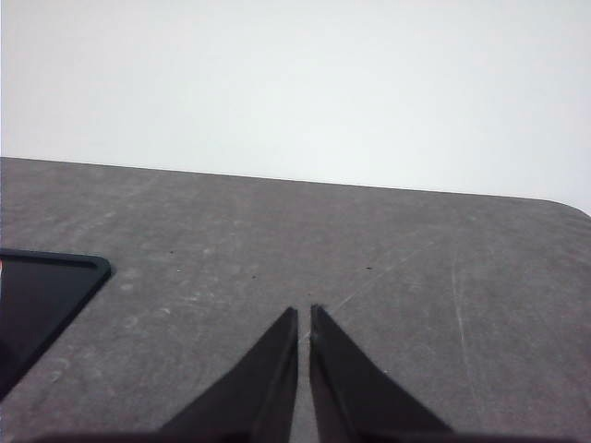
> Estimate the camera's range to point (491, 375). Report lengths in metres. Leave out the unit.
0.334
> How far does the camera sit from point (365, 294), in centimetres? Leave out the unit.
42.4
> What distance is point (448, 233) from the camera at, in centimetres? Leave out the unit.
57.9
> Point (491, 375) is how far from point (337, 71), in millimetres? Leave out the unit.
496
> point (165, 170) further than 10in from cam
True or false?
true
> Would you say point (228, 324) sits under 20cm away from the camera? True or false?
false
